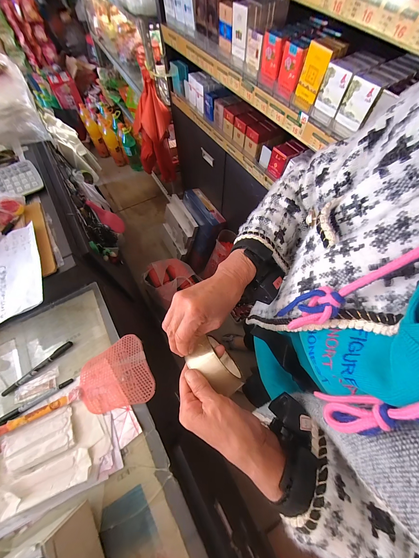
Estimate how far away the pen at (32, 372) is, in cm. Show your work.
Opposite edges: (3, 396), (72, 342)
True span parallel to the image plane ~ 17.5 cm
Apparent span = sqrt((72 - 3)**2 + (396 - 342)**2) = 88 px
Focal length ~ 210 px
Depth = focal length * true span / apparent span = 210 * 17.5 / 88 = 41.8 cm
